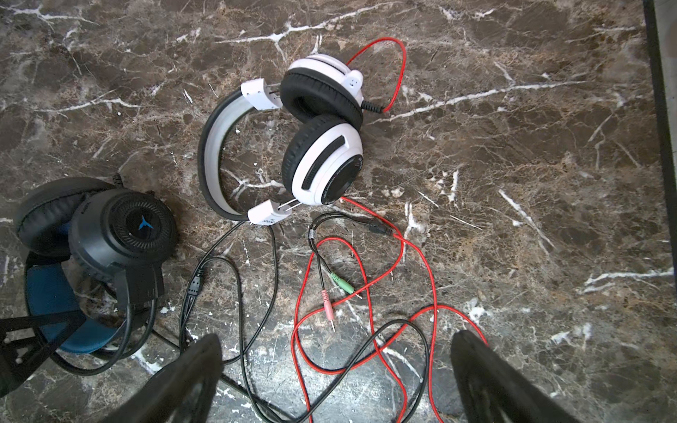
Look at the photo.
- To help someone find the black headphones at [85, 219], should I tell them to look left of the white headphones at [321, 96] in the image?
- yes
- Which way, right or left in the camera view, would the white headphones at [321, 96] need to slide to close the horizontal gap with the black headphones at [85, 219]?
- left
